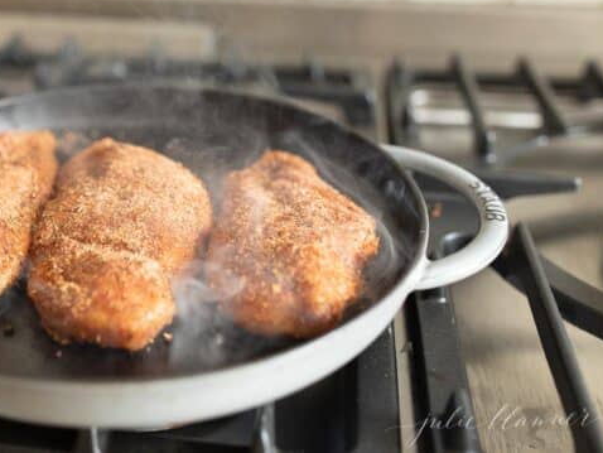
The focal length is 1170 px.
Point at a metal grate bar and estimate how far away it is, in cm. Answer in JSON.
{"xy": [473, 109], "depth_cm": 80.8}
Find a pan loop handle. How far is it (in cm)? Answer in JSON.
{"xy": [480, 201], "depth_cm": 62.7}
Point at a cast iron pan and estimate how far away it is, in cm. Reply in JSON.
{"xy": [198, 323], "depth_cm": 60.3}
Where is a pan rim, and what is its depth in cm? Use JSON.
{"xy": [91, 381], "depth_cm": 51.2}
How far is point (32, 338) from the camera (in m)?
0.601
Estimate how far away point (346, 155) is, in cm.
72.2
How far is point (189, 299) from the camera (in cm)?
61.7
